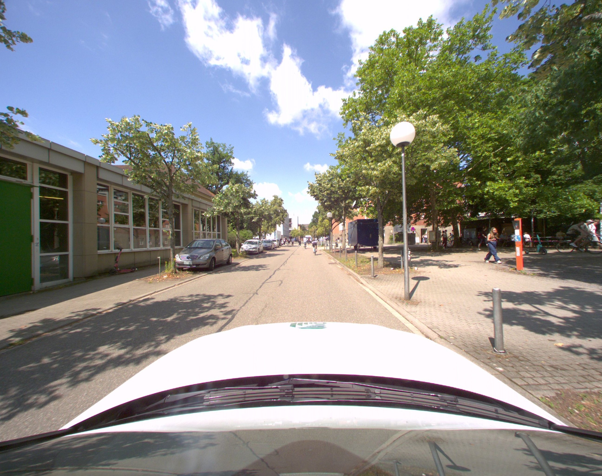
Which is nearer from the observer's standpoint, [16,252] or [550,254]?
[16,252]

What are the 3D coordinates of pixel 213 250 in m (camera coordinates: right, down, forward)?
(-4.69, 0.70, 11.46)

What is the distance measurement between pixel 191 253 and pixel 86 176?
482 centimetres

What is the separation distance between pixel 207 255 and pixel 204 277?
1.83 meters

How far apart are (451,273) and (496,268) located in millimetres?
2050

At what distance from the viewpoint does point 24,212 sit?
7261mm

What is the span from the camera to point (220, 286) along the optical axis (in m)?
7.41

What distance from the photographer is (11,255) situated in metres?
6.93

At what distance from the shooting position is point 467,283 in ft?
20.4

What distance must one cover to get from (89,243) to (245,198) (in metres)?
11.0

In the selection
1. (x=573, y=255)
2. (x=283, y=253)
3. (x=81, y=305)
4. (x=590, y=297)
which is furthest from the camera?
(x=283, y=253)

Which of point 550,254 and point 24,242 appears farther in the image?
point 550,254

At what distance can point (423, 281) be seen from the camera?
6.95m

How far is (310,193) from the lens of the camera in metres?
18.6

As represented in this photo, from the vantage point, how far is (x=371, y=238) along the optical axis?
21.2 metres

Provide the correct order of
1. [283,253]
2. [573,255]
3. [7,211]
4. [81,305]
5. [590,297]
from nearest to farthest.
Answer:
1. [590,297]
2. [81,305]
3. [7,211]
4. [573,255]
5. [283,253]

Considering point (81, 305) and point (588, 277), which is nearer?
point (81, 305)

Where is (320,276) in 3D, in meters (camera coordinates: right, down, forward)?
(0.60, 1.55, 8.85)

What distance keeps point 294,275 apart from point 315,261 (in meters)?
5.53

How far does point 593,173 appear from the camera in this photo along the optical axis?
17.3 metres

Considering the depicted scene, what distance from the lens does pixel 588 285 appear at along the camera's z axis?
5418 millimetres

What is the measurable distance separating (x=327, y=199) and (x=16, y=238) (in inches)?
609

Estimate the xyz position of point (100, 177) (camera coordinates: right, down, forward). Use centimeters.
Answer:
(-842, -239, 925)
